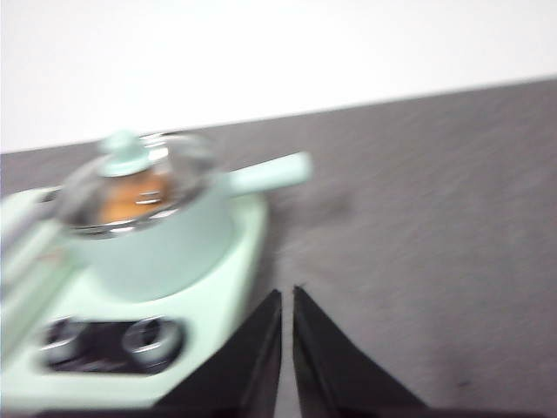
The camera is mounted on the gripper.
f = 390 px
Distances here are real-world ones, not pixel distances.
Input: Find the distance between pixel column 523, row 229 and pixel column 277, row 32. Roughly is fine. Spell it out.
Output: twenty inches
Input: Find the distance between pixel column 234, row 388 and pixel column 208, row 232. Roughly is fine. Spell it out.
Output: twelve inches
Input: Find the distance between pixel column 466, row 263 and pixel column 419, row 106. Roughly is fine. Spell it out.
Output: fifteen inches
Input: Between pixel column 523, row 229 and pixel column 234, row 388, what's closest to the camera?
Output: pixel column 234, row 388
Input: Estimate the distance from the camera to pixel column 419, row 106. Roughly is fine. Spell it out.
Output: twenty-seven inches
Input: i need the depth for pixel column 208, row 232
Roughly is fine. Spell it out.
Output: fourteen inches
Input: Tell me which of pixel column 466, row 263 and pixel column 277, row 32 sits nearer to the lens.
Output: pixel column 466, row 263
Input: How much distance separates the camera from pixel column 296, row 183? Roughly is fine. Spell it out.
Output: fifteen inches
